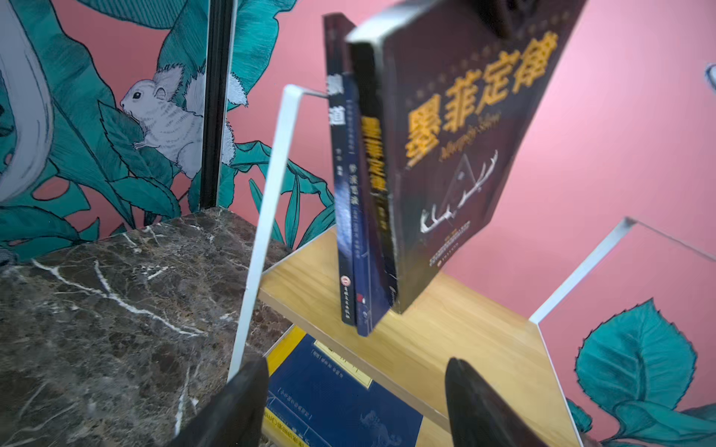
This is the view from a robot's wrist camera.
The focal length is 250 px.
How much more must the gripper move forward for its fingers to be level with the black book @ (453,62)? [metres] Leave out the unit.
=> 0.071
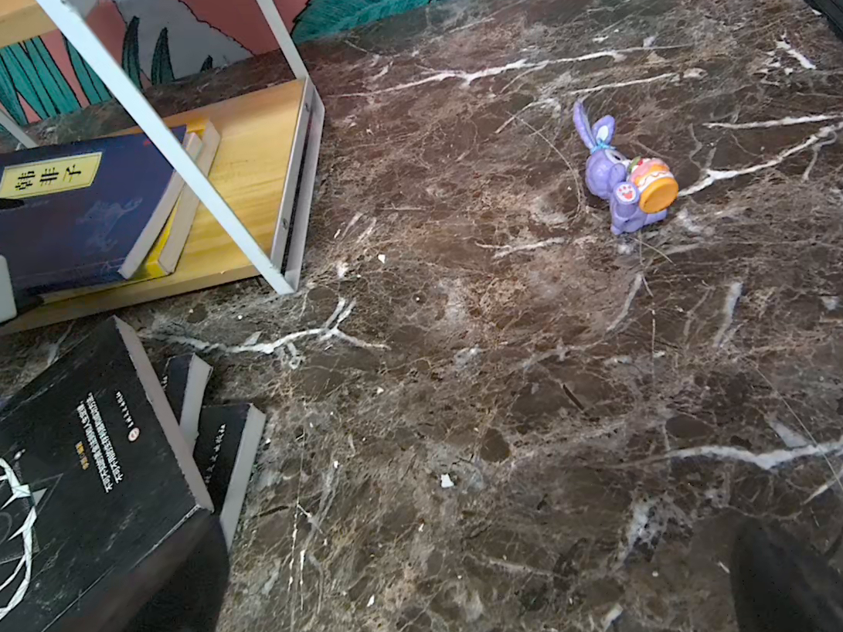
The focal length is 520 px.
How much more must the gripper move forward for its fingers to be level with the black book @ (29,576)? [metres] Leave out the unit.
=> 0.098
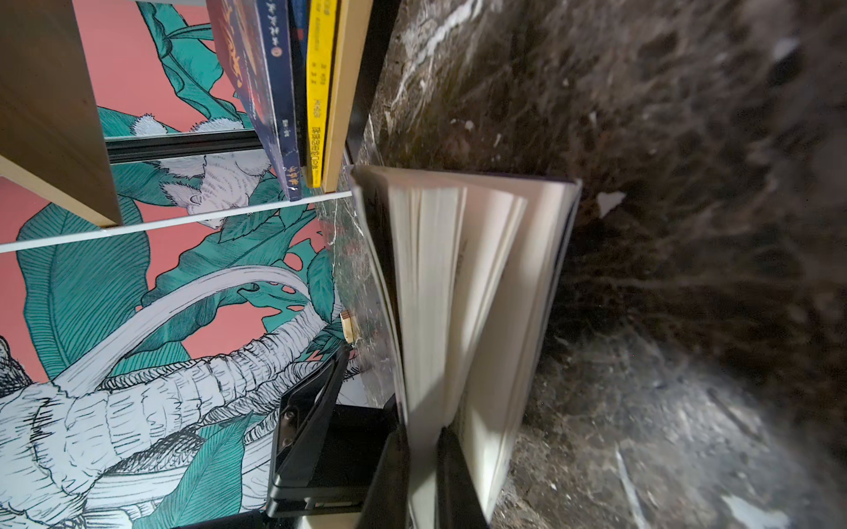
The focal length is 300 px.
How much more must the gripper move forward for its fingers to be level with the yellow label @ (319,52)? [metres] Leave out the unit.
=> 0.118
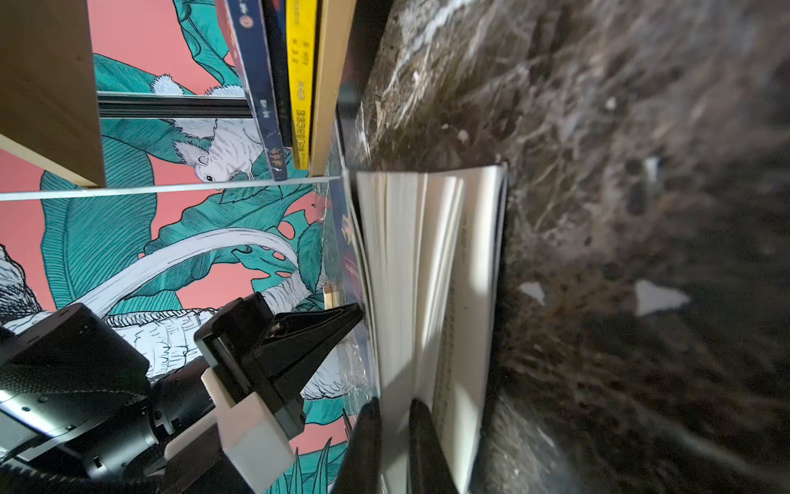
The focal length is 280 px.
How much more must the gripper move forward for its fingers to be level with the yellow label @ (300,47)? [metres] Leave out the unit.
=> 0.094
